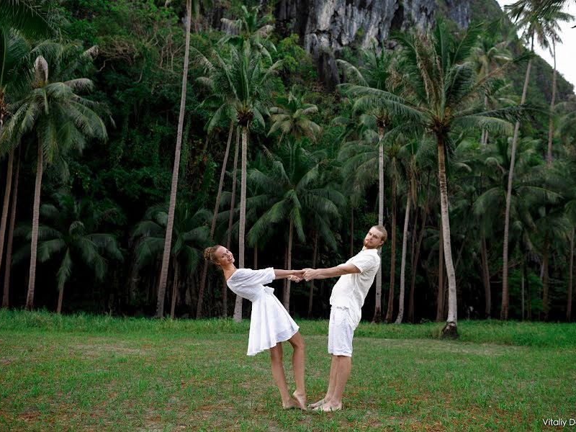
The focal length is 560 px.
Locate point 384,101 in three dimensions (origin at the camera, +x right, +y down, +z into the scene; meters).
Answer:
(3.35, -4.00, 19.51)

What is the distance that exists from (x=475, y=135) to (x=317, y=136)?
1552cm

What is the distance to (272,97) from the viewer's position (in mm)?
36255

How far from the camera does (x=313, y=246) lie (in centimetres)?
3434

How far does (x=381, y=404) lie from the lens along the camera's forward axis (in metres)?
6.42

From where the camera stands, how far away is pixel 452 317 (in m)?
18.8

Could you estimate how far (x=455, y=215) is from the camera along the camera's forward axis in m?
35.0

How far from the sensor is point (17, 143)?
847 inches

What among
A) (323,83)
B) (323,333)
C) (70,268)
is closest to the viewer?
(323,333)

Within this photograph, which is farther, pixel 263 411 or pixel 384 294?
pixel 384 294

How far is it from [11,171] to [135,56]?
37.3 feet

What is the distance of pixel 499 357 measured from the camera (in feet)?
41.1

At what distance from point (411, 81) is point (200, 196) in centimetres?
1574

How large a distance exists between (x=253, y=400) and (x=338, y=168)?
83.3 feet

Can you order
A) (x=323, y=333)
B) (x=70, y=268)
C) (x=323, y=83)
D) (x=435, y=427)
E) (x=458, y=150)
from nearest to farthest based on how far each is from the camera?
1. (x=435, y=427)
2. (x=323, y=333)
3. (x=70, y=268)
4. (x=458, y=150)
5. (x=323, y=83)

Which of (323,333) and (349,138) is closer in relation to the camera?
(323,333)

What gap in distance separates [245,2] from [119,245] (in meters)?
29.3

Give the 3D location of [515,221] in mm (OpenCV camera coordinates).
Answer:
(13613, 323, 33555)

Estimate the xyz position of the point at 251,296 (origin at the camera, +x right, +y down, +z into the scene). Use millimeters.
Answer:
(-390, 862, 6029)

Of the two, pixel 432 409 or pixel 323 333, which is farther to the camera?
pixel 323 333

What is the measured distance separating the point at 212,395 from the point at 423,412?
8.26ft

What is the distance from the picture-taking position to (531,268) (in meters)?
43.4

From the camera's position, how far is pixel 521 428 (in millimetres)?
5344
